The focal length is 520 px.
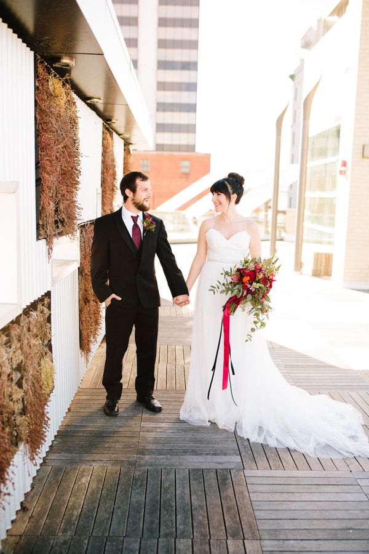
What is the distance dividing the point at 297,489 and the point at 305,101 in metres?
10.8

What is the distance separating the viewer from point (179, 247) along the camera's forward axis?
18.6 meters

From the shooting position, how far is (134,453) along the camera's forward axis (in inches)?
136

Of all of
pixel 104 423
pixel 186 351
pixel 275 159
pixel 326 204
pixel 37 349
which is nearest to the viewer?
pixel 37 349

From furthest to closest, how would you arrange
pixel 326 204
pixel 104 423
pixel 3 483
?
1. pixel 326 204
2. pixel 104 423
3. pixel 3 483

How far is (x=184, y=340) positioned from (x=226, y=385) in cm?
244

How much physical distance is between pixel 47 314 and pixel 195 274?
140 centimetres

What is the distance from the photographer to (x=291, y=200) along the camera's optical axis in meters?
42.3

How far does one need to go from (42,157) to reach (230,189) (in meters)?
1.50

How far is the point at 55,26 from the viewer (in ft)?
8.86

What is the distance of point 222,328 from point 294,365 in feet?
5.65

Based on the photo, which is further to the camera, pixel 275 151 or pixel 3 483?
pixel 275 151

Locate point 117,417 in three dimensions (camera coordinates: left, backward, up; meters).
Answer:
(0.52, -4.03, -1.09)

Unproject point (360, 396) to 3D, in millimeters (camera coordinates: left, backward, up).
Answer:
(-1559, -4594, -1053)

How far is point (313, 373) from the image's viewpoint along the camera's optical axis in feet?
17.0

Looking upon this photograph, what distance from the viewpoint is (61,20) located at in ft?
8.62

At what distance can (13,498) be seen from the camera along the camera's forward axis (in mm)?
2688

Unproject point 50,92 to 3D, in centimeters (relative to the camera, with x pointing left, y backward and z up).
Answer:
(87, -335, 119)

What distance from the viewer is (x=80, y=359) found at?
4758 millimetres

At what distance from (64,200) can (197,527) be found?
238cm

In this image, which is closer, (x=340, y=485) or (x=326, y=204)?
(x=340, y=485)

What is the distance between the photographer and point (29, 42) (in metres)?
2.99

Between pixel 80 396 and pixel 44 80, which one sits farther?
pixel 80 396
